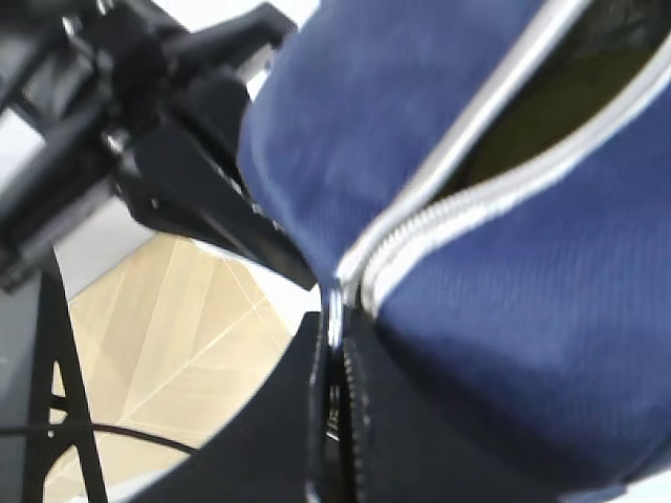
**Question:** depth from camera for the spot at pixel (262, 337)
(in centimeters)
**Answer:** 118.4

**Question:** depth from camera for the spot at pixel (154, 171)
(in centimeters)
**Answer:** 16.1

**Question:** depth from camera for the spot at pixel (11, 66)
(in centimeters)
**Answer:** 15.5

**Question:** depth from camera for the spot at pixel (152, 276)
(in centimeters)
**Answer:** 141.2

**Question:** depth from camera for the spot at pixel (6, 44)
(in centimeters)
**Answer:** 15.7

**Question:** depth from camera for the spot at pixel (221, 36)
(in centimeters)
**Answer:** 19.2

